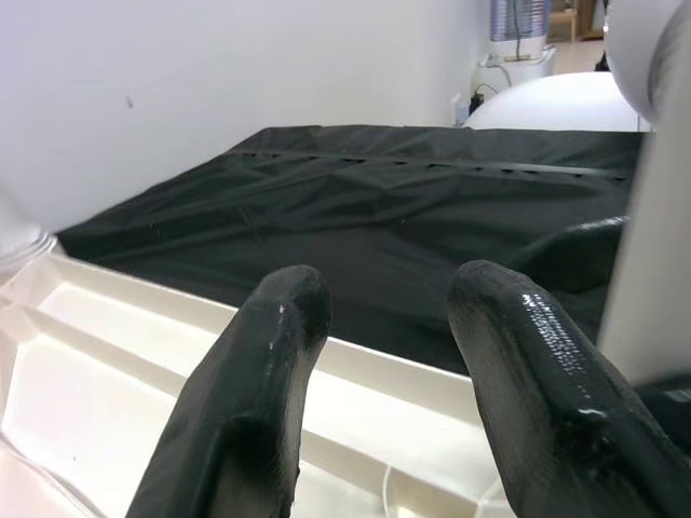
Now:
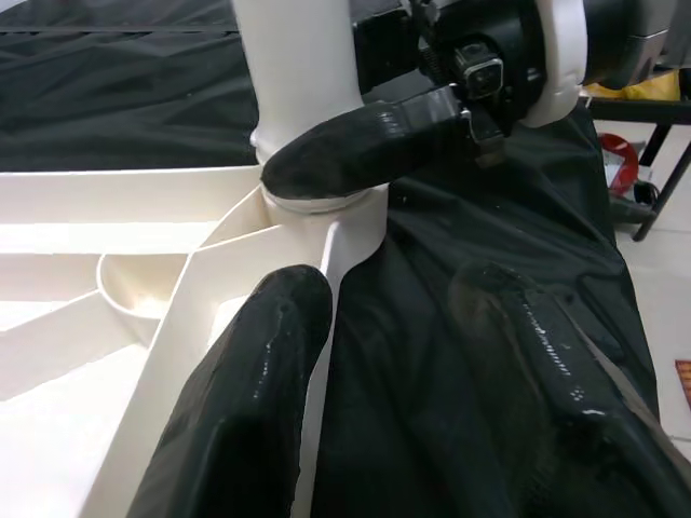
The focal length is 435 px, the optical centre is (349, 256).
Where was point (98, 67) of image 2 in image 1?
[329, 190]
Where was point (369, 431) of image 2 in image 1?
out of view
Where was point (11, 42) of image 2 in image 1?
[260, 163]
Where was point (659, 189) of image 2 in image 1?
out of view
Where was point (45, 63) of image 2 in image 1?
[288, 183]
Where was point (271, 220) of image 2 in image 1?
hidden
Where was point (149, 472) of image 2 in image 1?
on the gripper
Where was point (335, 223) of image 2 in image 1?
hidden
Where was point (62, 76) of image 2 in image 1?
[301, 195]
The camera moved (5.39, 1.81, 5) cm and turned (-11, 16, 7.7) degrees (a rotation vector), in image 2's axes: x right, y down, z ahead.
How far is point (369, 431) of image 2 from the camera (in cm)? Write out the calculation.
Match in image 1: out of view, so can't triangulate
Depth ≈ 15.2 cm
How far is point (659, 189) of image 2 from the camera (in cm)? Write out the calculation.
Match in image 1: out of view, so can't triangulate
Depth ≈ 103.1 cm
